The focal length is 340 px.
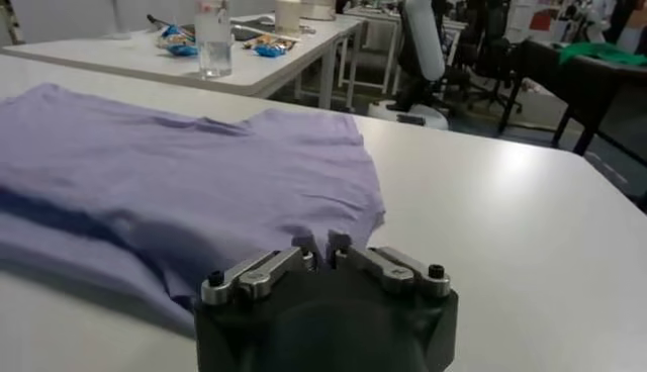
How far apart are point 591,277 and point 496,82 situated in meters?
3.655

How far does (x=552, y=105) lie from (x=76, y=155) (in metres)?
4.280

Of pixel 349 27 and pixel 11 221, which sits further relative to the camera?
pixel 349 27

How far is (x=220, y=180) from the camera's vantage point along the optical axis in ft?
1.190

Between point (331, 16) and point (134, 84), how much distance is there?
5.647 ft

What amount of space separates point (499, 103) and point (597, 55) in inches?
61.15

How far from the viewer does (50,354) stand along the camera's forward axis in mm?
193

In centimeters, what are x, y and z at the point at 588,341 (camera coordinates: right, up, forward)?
(18.5, -10.7, 23.5)

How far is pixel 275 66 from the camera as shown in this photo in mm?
850

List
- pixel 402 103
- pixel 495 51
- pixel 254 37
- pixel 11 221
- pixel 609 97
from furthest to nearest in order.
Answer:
pixel 495 51 → pixel 402 103 → pixel 609 97 → pixel 254 37 → pixel 11 221

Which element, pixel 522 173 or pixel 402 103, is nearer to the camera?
pixel 522 173

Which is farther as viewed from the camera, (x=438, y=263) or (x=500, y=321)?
(x=438, y=263)

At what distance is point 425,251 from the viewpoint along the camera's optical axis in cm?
30.1

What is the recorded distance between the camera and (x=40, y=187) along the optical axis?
312 mm

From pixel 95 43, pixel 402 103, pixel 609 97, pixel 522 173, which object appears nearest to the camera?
pixel 522 173

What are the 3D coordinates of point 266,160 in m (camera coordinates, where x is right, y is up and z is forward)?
(-0.075, 0.036, 0.413)

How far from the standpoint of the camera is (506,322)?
0.794 ft

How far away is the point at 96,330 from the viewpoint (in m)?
0.208

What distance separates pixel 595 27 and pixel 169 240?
583.4 centimetres

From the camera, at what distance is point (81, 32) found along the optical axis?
154.3 centimetres

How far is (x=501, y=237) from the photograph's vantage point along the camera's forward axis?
1.078ft

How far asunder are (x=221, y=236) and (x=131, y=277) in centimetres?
6.9

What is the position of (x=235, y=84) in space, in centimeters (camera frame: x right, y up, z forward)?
(-18.6, 21.2, 67.3)
